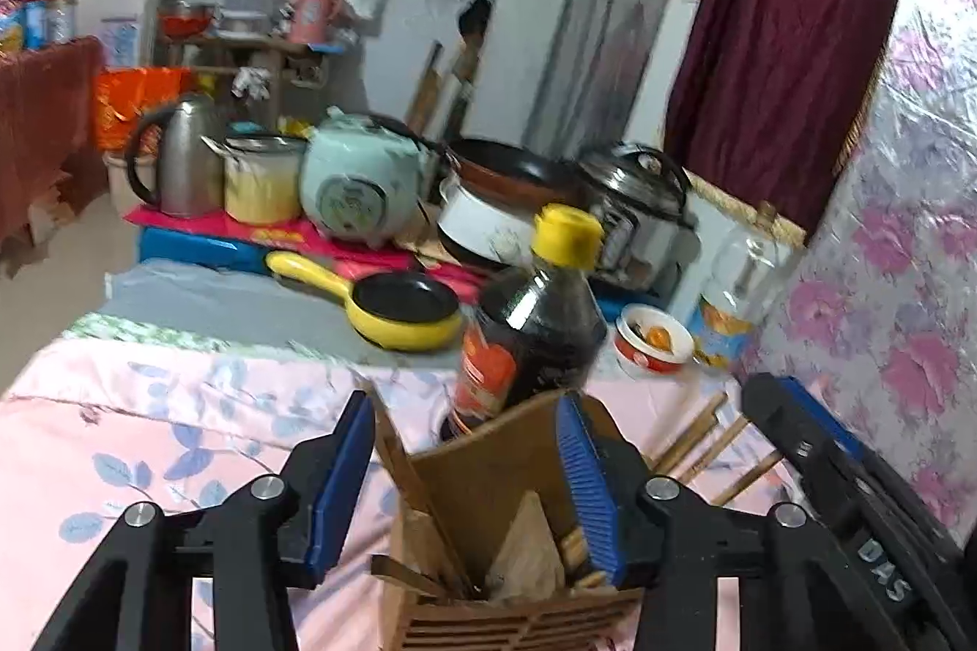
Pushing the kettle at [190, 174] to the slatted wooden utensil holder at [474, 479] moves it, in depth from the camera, closer
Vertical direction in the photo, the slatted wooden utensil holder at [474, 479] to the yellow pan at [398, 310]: up.
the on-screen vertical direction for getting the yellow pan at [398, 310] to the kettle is up
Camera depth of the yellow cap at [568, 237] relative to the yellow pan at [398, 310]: closer.
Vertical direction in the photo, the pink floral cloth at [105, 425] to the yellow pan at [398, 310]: up.
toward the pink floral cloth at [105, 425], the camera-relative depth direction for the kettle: closer
